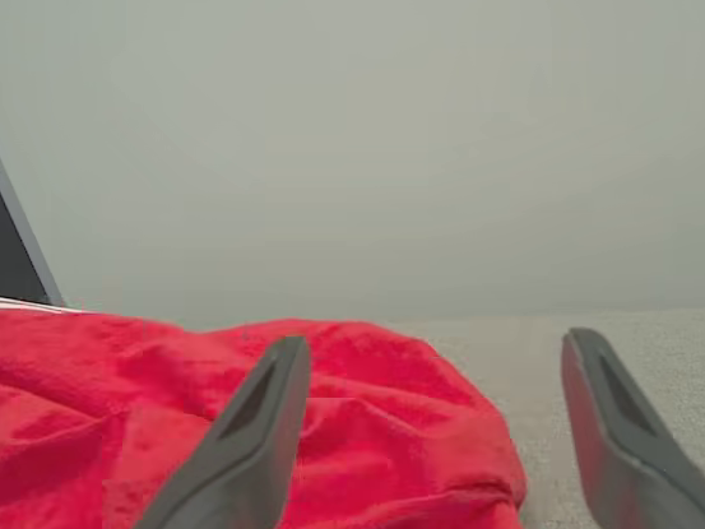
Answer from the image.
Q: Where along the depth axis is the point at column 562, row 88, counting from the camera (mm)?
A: 623 millimeters
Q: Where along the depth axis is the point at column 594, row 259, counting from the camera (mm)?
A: 664 millimeters
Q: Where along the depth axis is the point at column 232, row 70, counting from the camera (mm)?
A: 728 millimeters
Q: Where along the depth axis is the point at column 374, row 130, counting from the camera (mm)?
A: 699 millimeters
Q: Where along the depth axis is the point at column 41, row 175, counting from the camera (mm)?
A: 869 millimeters
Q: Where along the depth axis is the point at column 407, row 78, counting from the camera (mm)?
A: 669 millimeters
